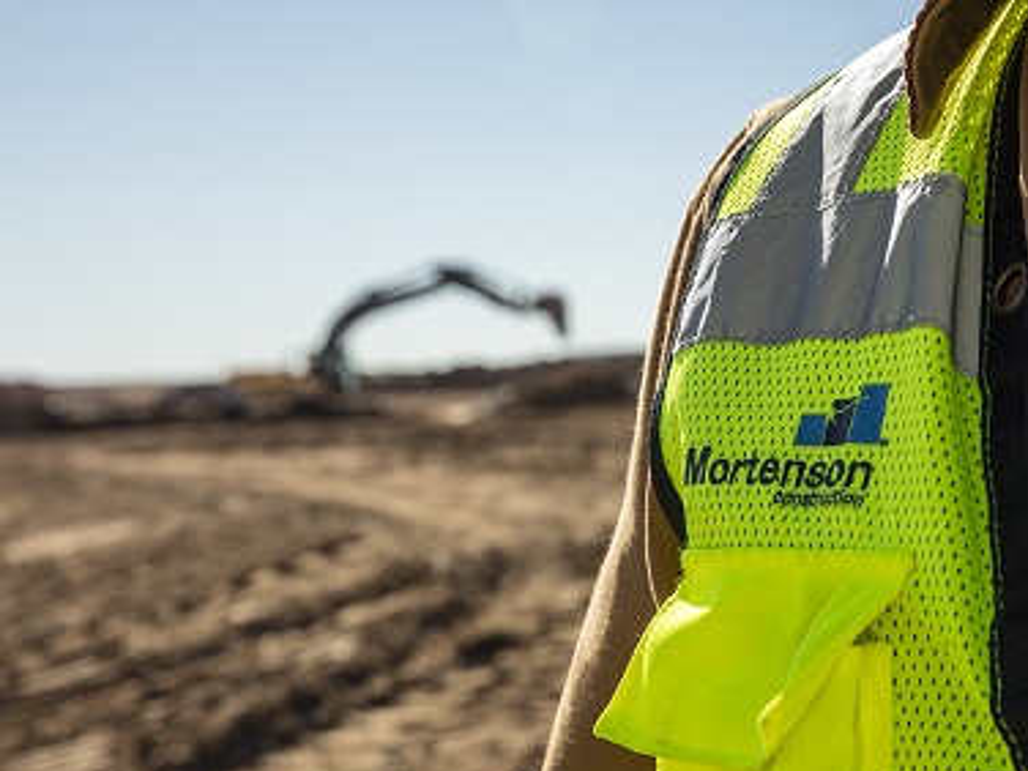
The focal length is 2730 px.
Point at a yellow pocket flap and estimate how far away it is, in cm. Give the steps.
Location: (745, 649)
Endpoints: (616, 742), (903, 553)
Apparent span = sqrt((903 - 616)**2 + (742 - 553)**2) = 344 px
True span ~ 12.6 cm
Depth = focal length * true span / apparent span = 2730 * 12.6 / 344 = 100.0 cm
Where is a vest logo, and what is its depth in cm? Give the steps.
Location: (802, 466)
Endpoints: (687, 485), (881, 438)
Apparent span = sqrt((881 - 687)**2 + (485 - 438)**2) = 200 px
True span ~ 7.4 cm
Depth = focal length * true span / apparent span = 2730 * 7.4 / 200 = 101.0 cm
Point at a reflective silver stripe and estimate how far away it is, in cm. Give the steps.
Location: (843, 272)
Endpoints: (690, 291), (982, 255)
Apparent span = sqrt((982 - 690)**2 + (291 - 255)**2) = 294 px
True span ~ 11.3 cm
Depth = focal length * true span / apparent span = 2730 * 11.3 / 294 = 104.9 cm
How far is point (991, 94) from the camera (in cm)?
104.5
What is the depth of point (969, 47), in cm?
104.1
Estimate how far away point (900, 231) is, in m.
1.03
